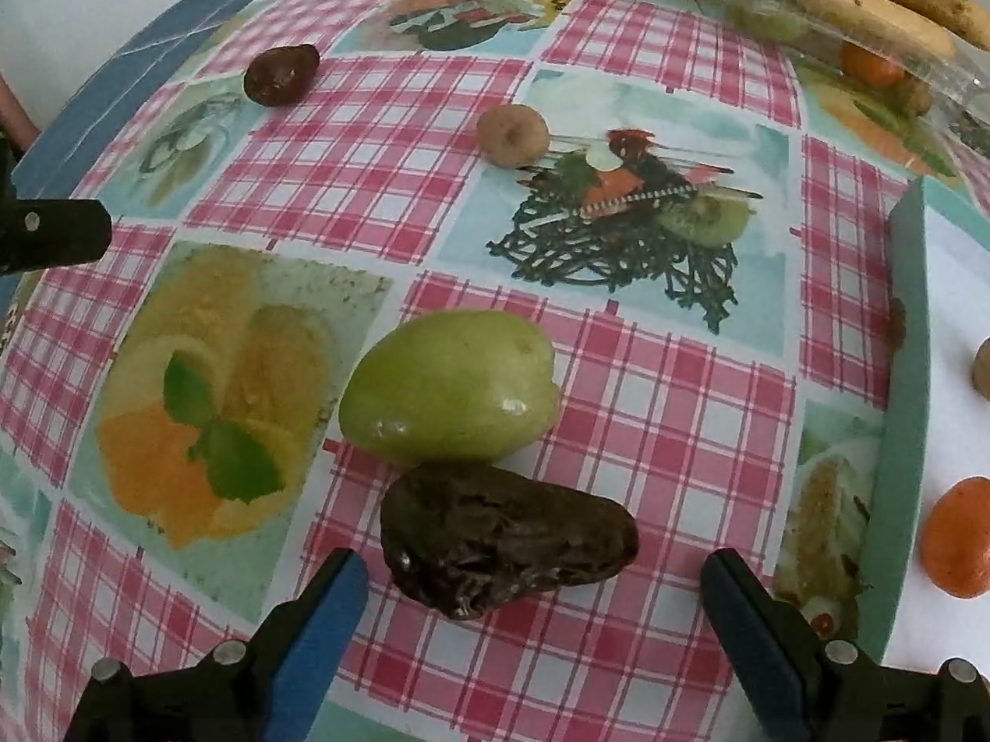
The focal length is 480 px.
With equal real widths, which would appear narrower in the image: the brown round fruit near (x=514, y=138) or the green grape-like fruit near (x=461, y=384)?
Answer: the brown round fruit
With +z pointing forward from the camera, does the brown round fruit near (x=514, y=138) have the greater z coordinate compared with the dark wrinkled date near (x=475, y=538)?
Answer: yes
If objects in the photo were listed from top to bottom, which of the dark wrinkled date or the brown round fruit near (x=514, y=138) would come later?
Answer: the dark wrinkled date
